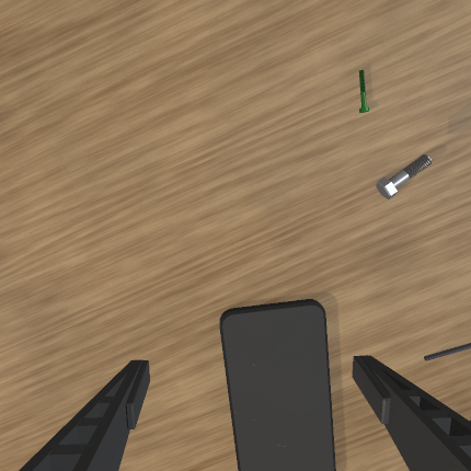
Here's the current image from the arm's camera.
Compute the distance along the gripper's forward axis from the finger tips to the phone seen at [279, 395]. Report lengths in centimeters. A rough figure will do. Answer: About 11 centimeters.
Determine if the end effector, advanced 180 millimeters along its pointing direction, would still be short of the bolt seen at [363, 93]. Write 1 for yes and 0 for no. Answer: 0
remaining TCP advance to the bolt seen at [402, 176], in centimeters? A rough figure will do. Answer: The bolt seen at [402, 176] is 11 centimeters ahead.
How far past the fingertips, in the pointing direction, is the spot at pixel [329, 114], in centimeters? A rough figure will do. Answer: Approximately 12 centimeters.
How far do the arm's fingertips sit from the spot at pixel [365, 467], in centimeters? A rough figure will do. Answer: Around 22 centimeters to the spot at pixel [365, 467].
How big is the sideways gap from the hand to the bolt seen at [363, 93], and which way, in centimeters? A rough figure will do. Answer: 8 centimeters to the right to line up with the bolt seen at [363, 93].
